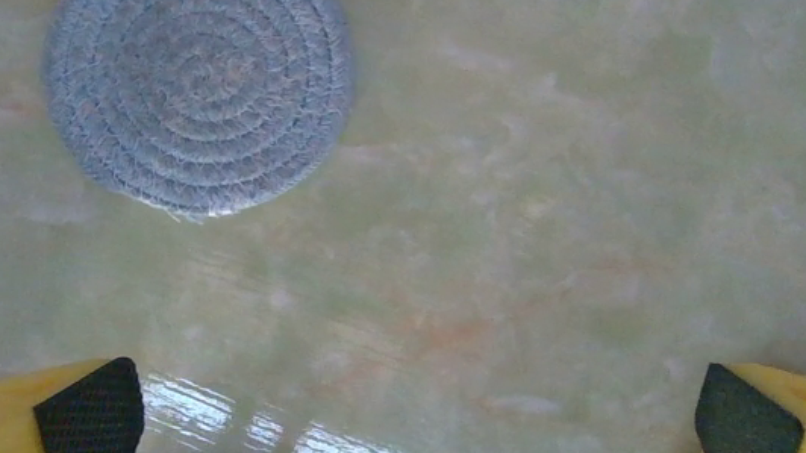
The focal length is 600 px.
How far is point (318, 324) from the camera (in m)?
0.231
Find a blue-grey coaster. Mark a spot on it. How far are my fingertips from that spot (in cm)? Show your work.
Where the fingertips would meet: pixel (415, 353), depth ≈ 9.5 cm
Blue-grey coaster: pixel (199, 61), depth ≈ 21.7 cm
Ahead = object depth − fingertip depth = 21.7 − 9.5 = 12.2 cm
Right of the fingertips ≈ -7.8 cm
Down from the fingertips ≈ -6.9 cm
Straight-line distance = √(ahead² + right² + down²) = √(12.2² + (-7.8)² + (-6.9)²) = 16.0 cm
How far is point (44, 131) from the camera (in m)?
0.214
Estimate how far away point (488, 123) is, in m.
0.231
